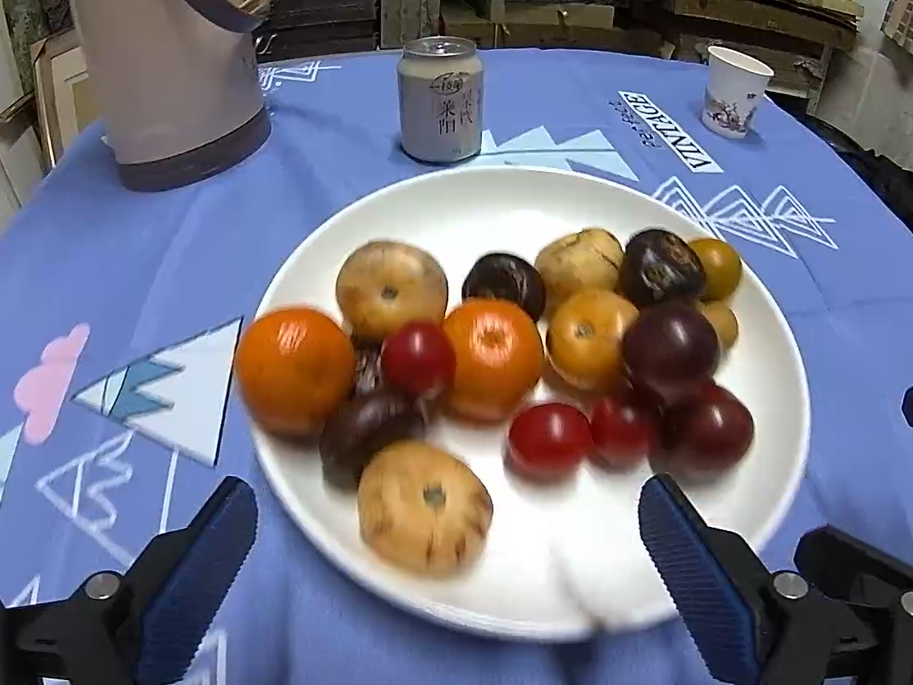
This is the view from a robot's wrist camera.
**Question:** Where should a robot be, right or left of the paper cup, to pull it away from the side edge of the picture it's nearest?
**Answer:** left

**Question:** If the hand sits mid-frame, which side of it, left or right, has more room to spare because of the paper cup?
**Answer:** left

**Question:** If a torch held at the camera lights two identical objects, which ends up lit more strongly, the small red tomato located at (416,358) or the paper cup?
**Answer:** the small red tomato

**Question:** If the two objects were slid sideways until they lined up along the camera's line of sight, which would be blocked from view, the paper cup or the small red tomato located at (416,358)?
**Answer:** the paper cup

